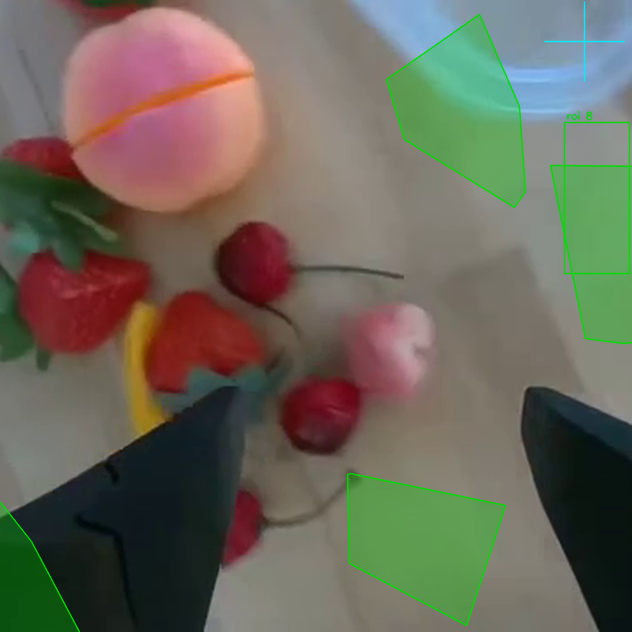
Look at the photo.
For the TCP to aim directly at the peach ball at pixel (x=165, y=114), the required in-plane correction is 5.4 cm left and 5.2 cm up.
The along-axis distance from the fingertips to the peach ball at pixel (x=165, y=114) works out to 5.0 cm.
